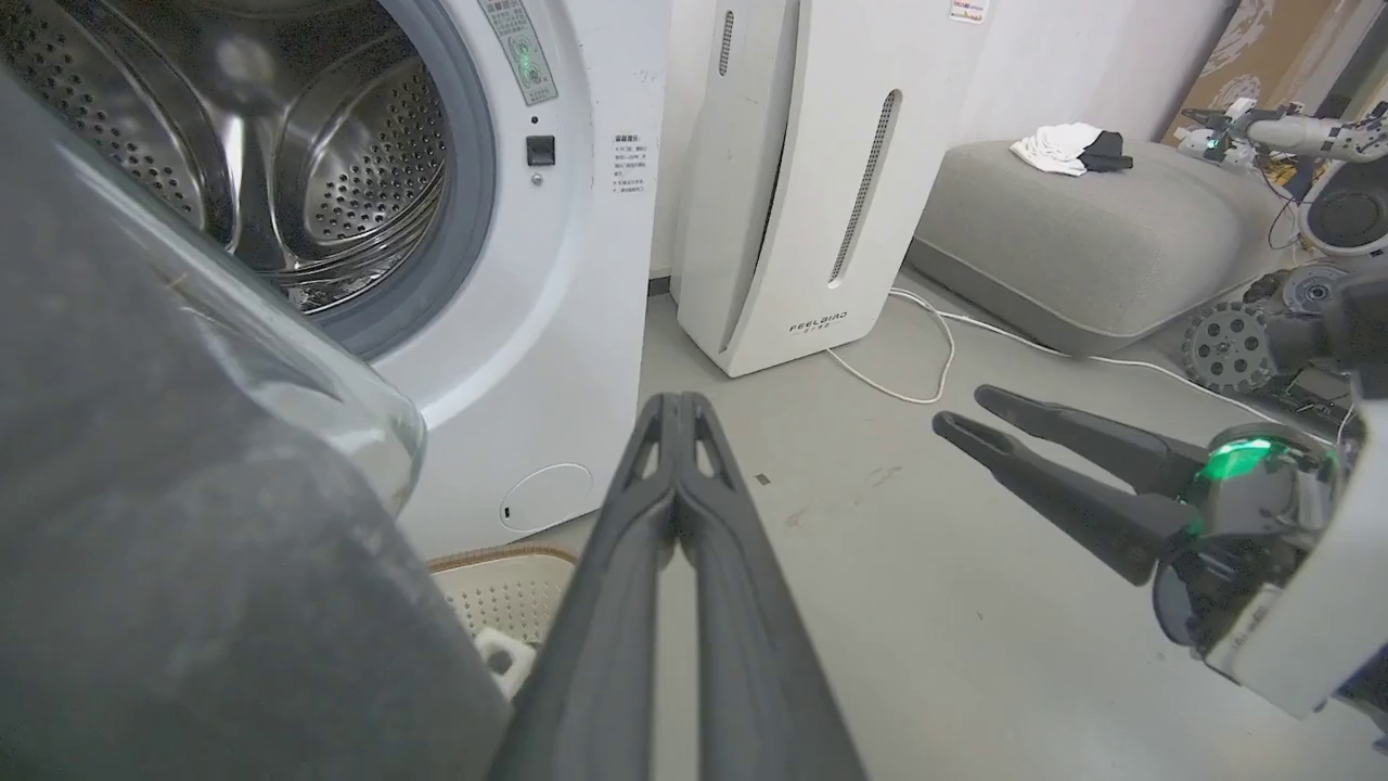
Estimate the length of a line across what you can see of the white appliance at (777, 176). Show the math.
Real size ≈ 39.7 cm
Opposite edges: (692, 161), (923, 204)
Apparent size = sqrt((923 - 692)^2 + (204 - 161)^2) = 235 px
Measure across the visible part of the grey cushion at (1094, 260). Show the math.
Real size ≈ 35.9 cm
Opposite edges: (1093, 353), (1095, 174)
Apparent size = sqrt((1095 - 1093)^2 + (353 - 174)^2) = 179 px
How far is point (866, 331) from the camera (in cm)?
107.8
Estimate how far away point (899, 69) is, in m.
0.70
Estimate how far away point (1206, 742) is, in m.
0.55
